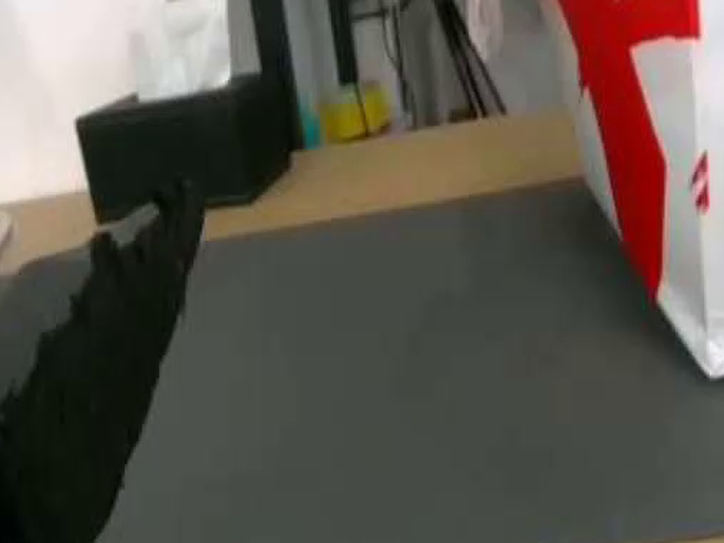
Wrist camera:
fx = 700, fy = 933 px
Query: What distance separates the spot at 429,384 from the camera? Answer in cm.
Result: Approximately 41.5 cm
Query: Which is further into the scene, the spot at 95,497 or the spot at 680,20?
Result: The spot at 680,20
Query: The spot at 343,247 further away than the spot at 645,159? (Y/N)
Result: Y
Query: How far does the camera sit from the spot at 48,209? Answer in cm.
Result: Approximately 95.9 cm
